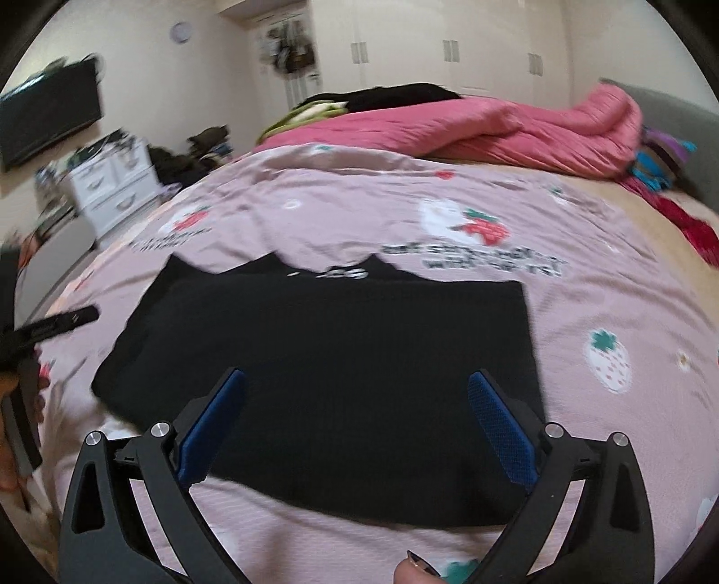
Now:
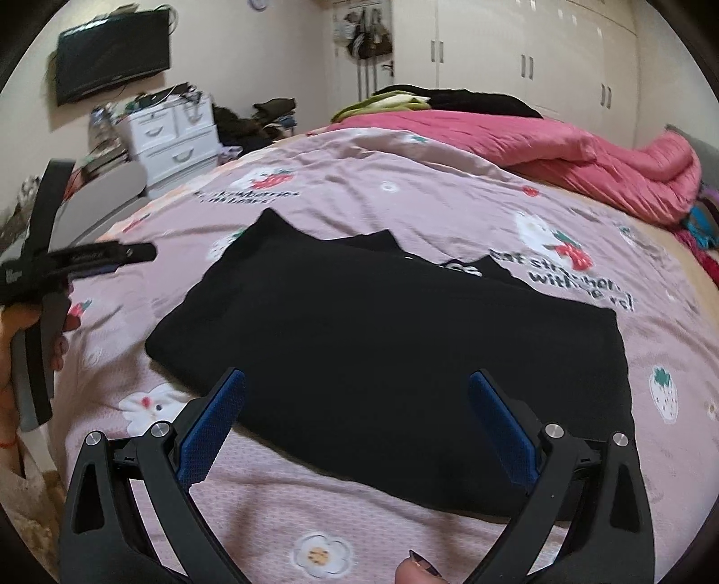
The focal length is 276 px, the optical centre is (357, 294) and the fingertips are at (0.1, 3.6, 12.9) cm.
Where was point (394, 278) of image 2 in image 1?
[273, 296]
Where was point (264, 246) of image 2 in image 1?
[172, 288]
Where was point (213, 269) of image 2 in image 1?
[133, 317]
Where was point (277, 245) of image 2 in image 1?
[182, 284]
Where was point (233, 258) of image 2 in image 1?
[147, 304]
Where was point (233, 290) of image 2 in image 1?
[144, 335]
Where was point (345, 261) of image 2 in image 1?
[236, 289]
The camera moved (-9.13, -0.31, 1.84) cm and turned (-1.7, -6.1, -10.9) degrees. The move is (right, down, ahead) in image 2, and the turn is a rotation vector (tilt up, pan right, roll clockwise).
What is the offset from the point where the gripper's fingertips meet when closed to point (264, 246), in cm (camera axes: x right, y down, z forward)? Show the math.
Same point in image 1: (172, 288)
Lens distortion: too large to triangulate
Estimated depth ≈ 28.6 cm
Right of the camera ≈ -10.1 cm
Down from the camera ≈ -5.2 cm
From the fingertips = (right, down, depth) − fingertips = (-10.1, -5.2, 28.6) − (0.1, 3.6, 12.9) = (-10.2, -8.8, 15.7) cm
Between the fingers? no
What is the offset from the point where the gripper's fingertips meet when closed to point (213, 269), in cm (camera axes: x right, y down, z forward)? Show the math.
Same point in image 1: (133, 317)
Lens distortion: too large to triangulate
Estimated depth ≈ 27.2 cm
Right of the camera ≈ -15.7 cm
Down from the camera ≈ -2.8 cm
From the fingertips = (right, down, depth) − fingertips = (-15.7, -2.8, 27.2) − (0.1, 3.6, 12.9) = (-15.8, -6.4, 14.3) cm
Between the fingers? no
